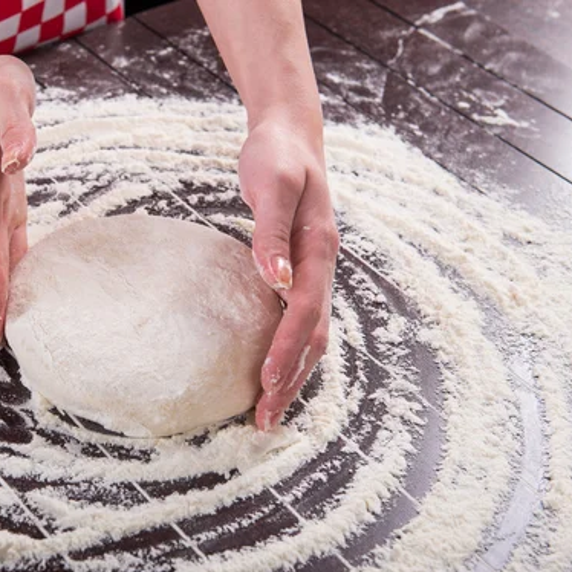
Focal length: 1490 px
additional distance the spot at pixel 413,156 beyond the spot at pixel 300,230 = 8.8in
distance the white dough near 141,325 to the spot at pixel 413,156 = 13.6in
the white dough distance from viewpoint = 36.6in
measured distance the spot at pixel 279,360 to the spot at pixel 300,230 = 3.6in
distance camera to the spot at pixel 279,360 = 35.7in
